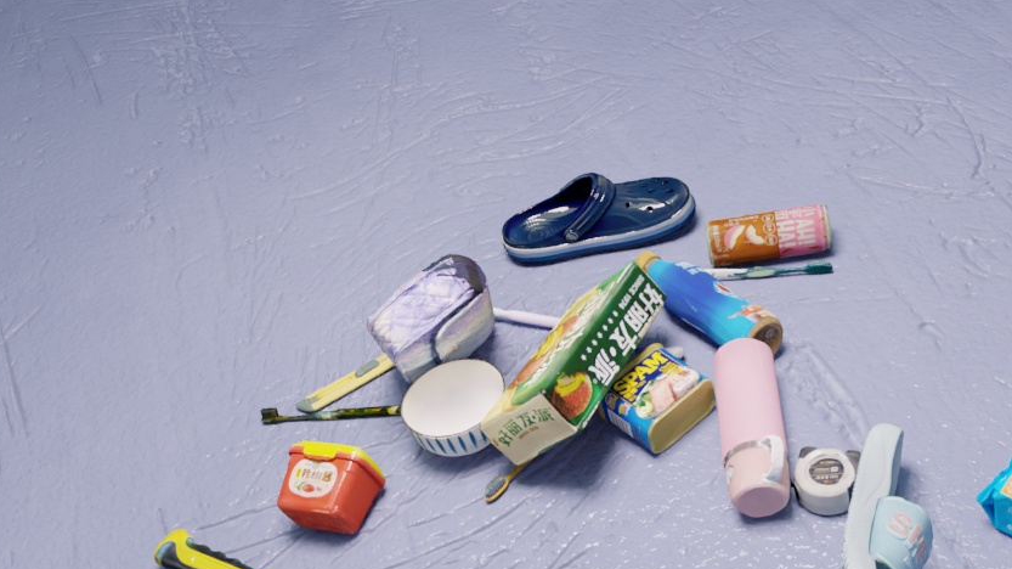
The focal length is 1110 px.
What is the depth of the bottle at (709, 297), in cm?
127.9
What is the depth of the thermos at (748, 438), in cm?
112.8
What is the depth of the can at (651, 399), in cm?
119.2
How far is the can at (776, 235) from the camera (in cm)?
134.5
